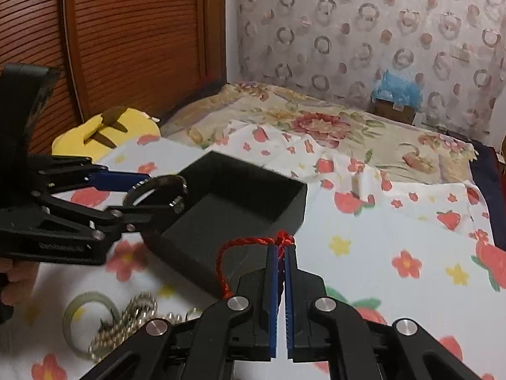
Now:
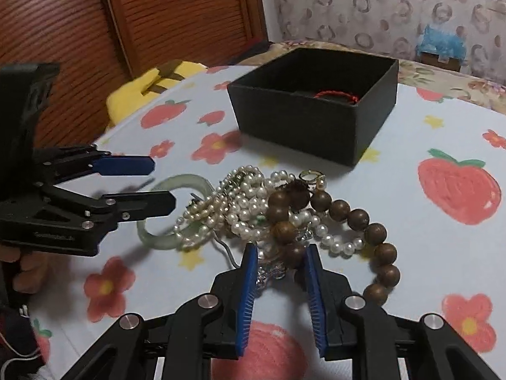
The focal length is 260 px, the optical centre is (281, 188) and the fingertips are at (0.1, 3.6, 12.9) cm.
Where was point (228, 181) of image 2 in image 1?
[128, 314]
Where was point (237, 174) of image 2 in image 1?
[135, 307]
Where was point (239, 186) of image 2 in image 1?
[136, 322]
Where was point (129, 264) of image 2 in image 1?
[61, 364]
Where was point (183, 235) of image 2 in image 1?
[97, 356]
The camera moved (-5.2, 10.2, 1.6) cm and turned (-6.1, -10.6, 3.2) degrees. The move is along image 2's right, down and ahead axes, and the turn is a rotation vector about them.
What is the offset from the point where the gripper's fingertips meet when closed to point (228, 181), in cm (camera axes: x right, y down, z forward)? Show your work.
Match in image 1: (128, 314)
Lens distortion: too large to triangulate
Depth by eye ≈ 19.4 cm
Right of the camera = (x - centre x) × depth / focal length = (228 - 281) × 19.4 / 260 = -4.0 cm
Down from the camera = (y - centre y) × depth / focal length = (181 - 188) × 19.4 / 260 = -0.5 cm
From the fingertips = (right, down, depth) - fingertips = (-4.0, -0.5, 19.4) - (0.1, 3.6, 12.9) = (-4.1, -4.1, 6.5) cm
Is that point where the fingertips would close? no
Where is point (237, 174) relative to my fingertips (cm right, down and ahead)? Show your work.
Match in image 1: (135, 307)
Lens distortion: too large to triangulate
Depth by eye ≈ 20.1 cm
Right of the camera = (x - centre x) × depth / focal length = (237 - 281) × 20.1 / 260 = -3.4 cm
Down from the camera = (y - centre y) × depth / focal length = (174 - 188) × 20.1 / 260 = -1.1 cm
From the fingertips = (right, down, depth) - fingertips = (-3.4, -1.1, 20.1) - (0.1, 3.6, 12.9) = (-3.5, -4.7, 7.2) cm
Is that point where the fingertips would close? no
